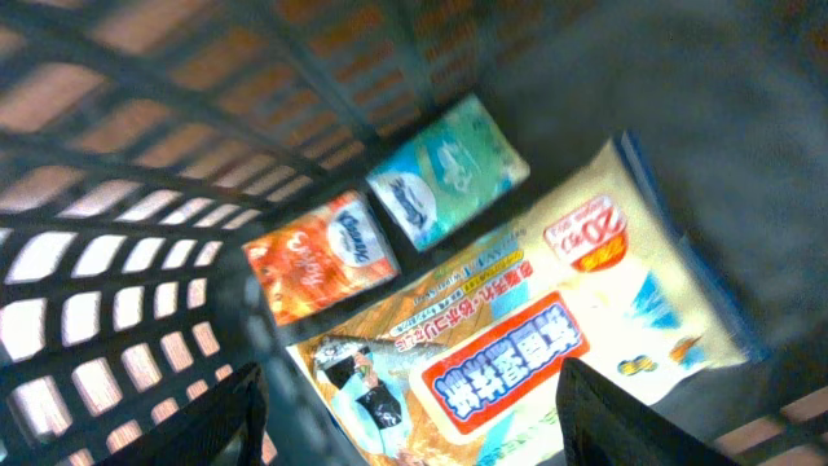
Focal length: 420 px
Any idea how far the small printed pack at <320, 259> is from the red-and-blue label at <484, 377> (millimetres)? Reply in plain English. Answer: Measured point to point, the small printed pack at <320, 259> and the red-and-blue label at <484, 377> are 109 millimetres apart.
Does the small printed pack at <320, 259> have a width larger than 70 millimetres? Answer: No.
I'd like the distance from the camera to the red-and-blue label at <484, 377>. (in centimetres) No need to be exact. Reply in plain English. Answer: The distance between the lens and the red-and-blue label at <484, 377> is 22 centimetres.
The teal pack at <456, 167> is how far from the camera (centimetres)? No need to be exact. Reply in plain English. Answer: The teal pack at <456, 167> has a depth from the camera of 22 centimetres.
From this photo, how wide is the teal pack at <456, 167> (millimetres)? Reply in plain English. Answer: The real width of the teal pack at <456, 167> is roughly 73 millimetres.
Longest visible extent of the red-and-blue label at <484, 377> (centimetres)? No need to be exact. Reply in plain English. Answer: The maximum extent of the red-and-blue label at <484, 377> is roughly 8 centimetres.
